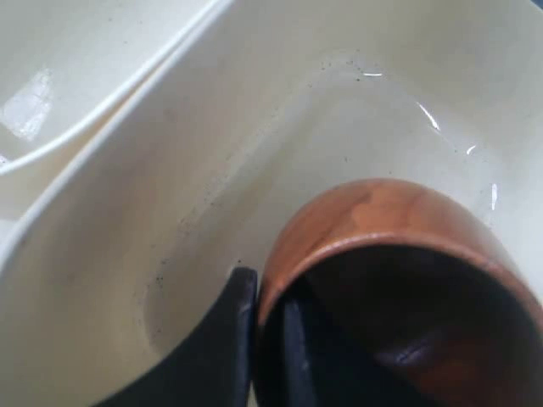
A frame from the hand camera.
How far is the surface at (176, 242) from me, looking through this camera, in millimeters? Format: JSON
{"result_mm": 221}
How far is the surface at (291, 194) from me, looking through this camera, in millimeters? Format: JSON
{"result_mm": 235}
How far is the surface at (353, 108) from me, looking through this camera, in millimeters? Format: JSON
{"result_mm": 250}
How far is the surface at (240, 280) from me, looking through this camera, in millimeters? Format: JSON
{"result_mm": 106}
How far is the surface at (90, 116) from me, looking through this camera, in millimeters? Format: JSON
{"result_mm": 225}
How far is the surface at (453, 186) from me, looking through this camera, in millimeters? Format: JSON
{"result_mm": 254}
